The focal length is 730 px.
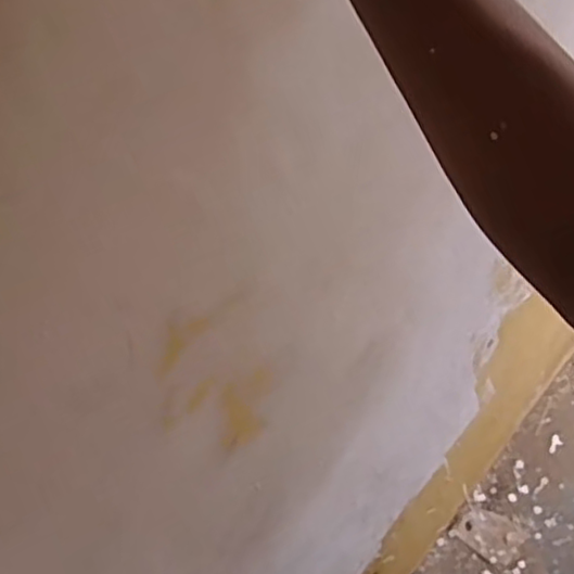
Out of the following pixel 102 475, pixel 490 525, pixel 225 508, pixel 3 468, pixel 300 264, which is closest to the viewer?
pixel 3 468

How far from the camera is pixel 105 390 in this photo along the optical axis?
0.541m

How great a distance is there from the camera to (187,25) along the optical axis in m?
0.441

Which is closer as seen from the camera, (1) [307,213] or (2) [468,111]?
(2) [468,111]

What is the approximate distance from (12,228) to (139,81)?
0.355 ft

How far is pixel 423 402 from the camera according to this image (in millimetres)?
1065

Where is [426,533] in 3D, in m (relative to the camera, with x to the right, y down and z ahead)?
(0.267, 0.463, 1.362)

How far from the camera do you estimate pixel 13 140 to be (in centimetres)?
40.4

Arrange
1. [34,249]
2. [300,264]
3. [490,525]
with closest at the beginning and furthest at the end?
[34,249]
[300,264]
[490,525]

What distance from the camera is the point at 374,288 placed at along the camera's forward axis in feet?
2.472

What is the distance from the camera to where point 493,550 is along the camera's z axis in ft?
4.722

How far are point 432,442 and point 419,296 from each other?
0.394m

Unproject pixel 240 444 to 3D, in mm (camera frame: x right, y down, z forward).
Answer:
(-41, 148, 710)

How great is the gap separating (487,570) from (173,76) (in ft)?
4.217

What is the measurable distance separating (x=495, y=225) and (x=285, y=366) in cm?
39.1

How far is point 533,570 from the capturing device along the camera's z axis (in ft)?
4.605

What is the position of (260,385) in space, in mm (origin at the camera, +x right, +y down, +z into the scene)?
(-21, 91, 689)

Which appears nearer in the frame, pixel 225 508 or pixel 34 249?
pixel 34 249

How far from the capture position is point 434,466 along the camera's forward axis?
4.063 ft

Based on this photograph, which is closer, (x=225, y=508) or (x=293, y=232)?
(x=293, y=232)

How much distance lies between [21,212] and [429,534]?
1158mm

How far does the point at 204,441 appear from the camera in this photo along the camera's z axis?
66.3cm

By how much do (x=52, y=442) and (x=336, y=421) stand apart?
401 millimetres
